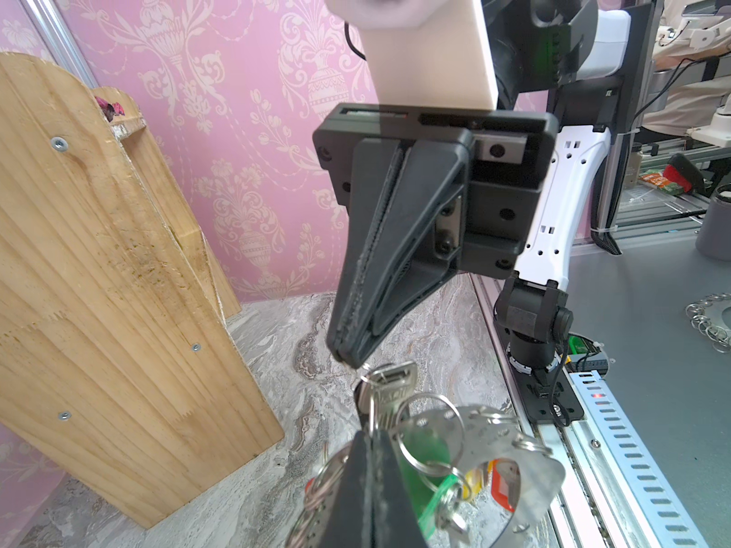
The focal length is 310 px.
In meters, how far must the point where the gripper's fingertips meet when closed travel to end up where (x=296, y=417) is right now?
0.455

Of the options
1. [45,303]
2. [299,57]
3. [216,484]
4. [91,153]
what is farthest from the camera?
[299,57]

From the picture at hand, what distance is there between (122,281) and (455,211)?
32.4cm

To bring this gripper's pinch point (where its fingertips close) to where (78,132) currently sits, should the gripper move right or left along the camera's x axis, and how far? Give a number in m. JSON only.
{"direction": "left", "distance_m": 0.230}

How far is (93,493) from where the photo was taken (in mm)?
480

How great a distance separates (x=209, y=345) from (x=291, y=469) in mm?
208

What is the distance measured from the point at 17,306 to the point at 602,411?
2.114 feet

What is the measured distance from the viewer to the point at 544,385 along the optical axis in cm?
43.2

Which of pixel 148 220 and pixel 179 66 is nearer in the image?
pixel 148 220

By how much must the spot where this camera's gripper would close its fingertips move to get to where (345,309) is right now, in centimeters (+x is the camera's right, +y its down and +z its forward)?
(-0.8, -3.8, 0.8)

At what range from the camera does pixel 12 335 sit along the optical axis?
0.907 feet

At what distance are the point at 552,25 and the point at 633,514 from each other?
43.3 cm

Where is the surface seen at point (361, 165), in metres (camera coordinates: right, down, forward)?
(-0.002, -0.040, 0.121)

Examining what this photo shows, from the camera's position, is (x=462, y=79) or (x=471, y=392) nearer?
(x=462, y=79)

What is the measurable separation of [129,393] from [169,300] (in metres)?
0.110

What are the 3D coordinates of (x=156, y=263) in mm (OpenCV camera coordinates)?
(-206, -10, 309)

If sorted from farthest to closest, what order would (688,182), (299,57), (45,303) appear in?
(688,182) → (299,57) → (45,303)

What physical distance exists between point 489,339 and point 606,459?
21.4 cm

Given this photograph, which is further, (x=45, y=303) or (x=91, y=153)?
(x=45, y=303)

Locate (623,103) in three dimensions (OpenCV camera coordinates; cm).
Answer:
(29.8, -18.3, 34.3)

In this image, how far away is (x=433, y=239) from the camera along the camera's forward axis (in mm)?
134

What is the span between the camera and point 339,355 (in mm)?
105

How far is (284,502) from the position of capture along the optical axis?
0.407 m

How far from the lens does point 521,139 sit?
115 mm

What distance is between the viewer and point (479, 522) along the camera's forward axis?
13.50 inches

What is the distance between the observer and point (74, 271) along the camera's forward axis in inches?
11.06

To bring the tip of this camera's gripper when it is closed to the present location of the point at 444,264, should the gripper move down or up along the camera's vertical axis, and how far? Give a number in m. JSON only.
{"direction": "up", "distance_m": 0.053}
